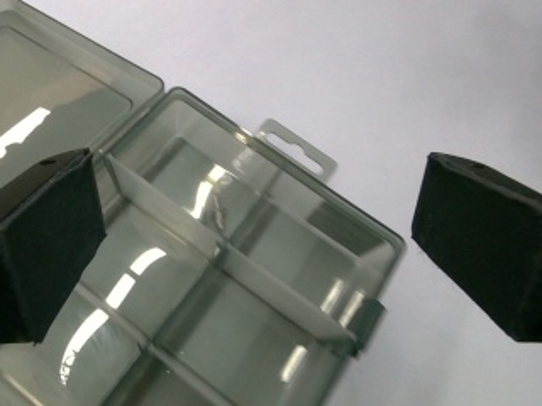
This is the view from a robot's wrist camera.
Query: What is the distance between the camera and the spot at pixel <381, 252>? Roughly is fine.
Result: Maybe 7 in.
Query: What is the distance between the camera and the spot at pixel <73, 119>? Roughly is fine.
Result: Maybe 8 in.
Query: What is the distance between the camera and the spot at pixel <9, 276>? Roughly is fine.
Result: Maybe 2 in.
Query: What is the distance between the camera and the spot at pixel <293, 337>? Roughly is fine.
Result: Maybe 7 in.
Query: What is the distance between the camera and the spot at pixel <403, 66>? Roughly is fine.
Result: Maybe 11 in.
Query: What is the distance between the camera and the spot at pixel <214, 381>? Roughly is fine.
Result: Maybe 7 in.
